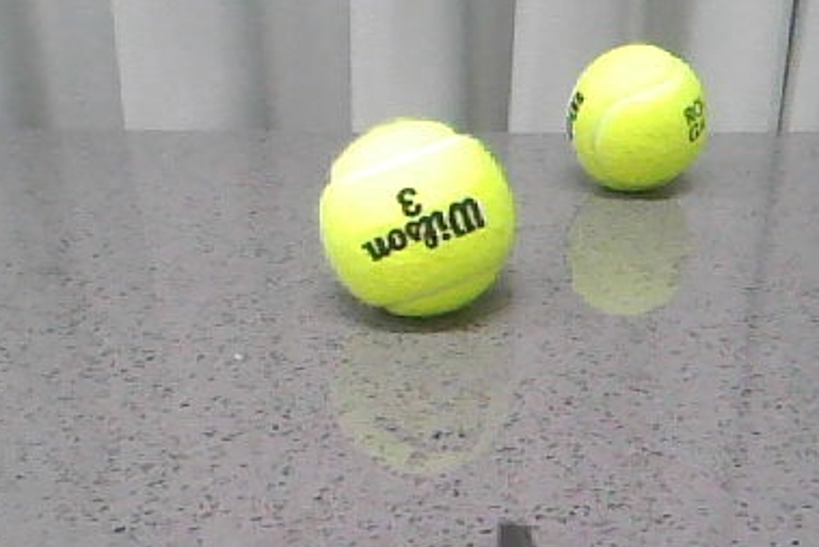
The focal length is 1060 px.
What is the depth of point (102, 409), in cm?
33.3
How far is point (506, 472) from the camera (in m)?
0.297
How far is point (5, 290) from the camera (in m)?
0.429
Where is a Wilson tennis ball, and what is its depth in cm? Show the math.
Location: (415, 208)
Endpoints: (320, 217), (515, 217)
Apparent size = 515 − 320 = 195 px
Actual size ≈ 6.9 cm
Depth = focal length × actual size ÷ apparent size = 1060 × 6.9 ÷ 195 = 37.5 cm
